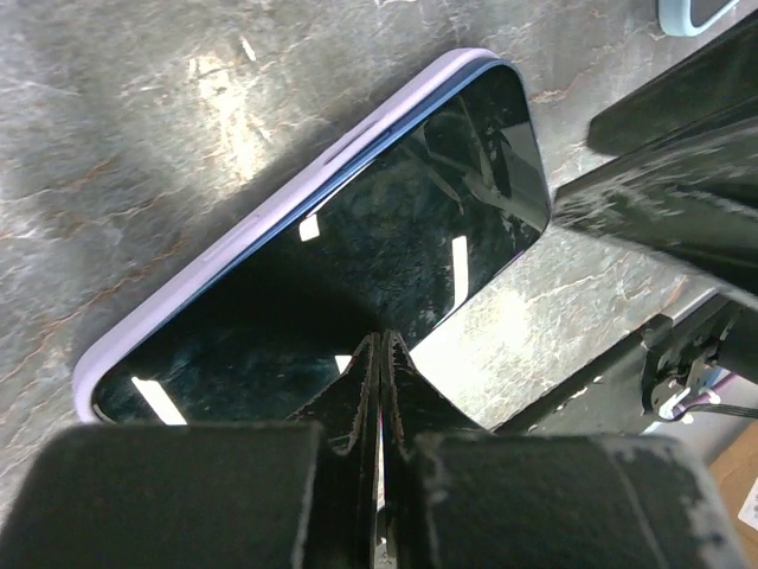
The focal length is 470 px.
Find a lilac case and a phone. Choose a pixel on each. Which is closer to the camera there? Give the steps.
Lilac case: pixel (124, 337), depth ≈ 11.2 cm
Phone: pixel (428, 198), depth ≈ 13.7 cm
Depths: 11.2 < 13.7
Answer: lilac case
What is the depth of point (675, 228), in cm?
12.7
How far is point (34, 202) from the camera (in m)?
0.10
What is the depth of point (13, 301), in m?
0.10
